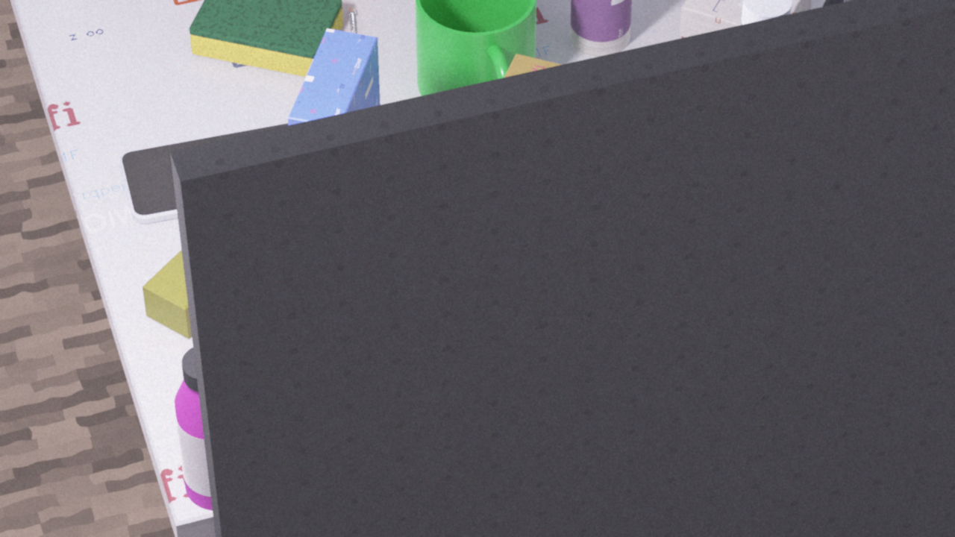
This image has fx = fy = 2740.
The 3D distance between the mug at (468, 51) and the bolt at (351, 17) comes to 0.5 ft.
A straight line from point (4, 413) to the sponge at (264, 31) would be 2.9 ft long.
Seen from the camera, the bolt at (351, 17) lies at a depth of 7.0 ft.
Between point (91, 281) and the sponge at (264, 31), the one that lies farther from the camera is point (91, 281).
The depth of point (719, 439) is 4.9 ft.
